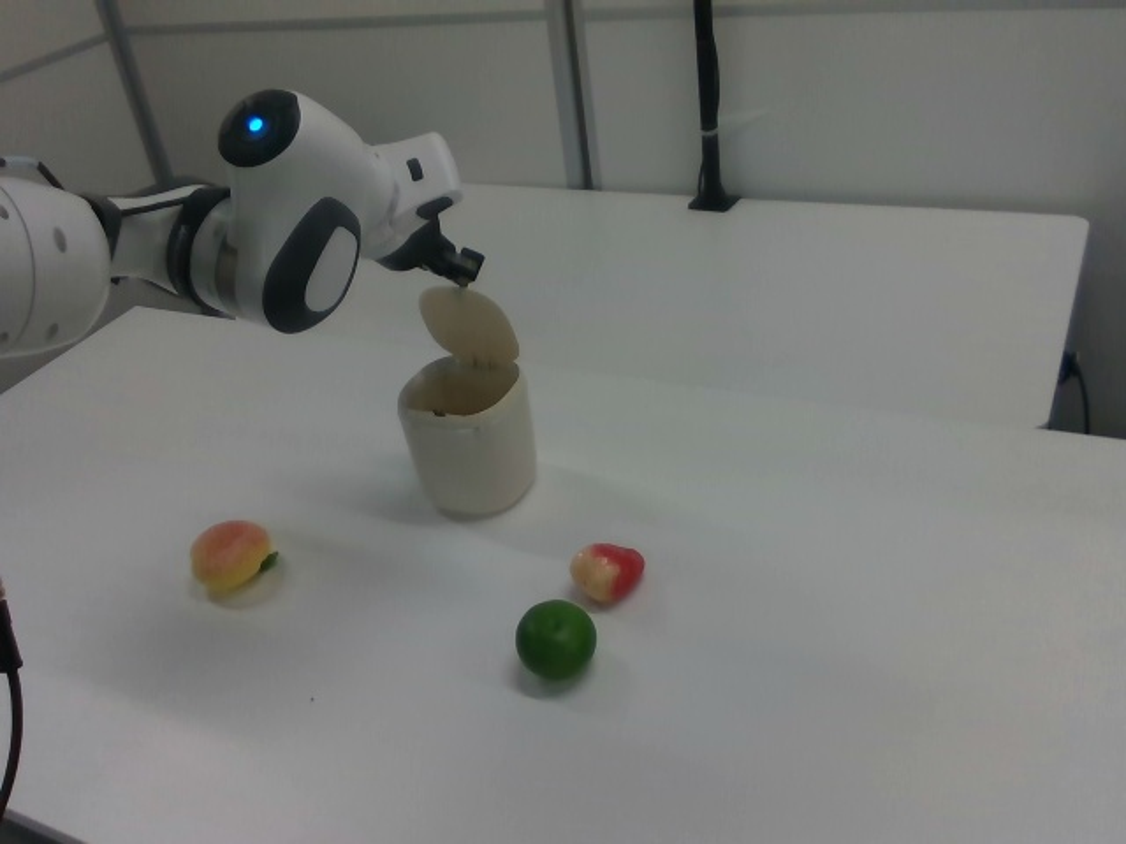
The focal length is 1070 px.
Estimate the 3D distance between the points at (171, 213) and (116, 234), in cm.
5.9
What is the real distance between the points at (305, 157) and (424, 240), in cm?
19.3
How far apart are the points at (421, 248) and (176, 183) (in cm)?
21.7
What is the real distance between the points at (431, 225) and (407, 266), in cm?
4.5
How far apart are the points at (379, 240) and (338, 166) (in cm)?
10.2
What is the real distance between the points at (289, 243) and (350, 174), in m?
0.078
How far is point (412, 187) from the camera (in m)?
0.914
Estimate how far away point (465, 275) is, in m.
1.028
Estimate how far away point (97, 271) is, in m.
0.649
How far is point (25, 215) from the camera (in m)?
0.615
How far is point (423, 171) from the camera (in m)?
0.919
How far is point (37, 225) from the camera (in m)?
0.614
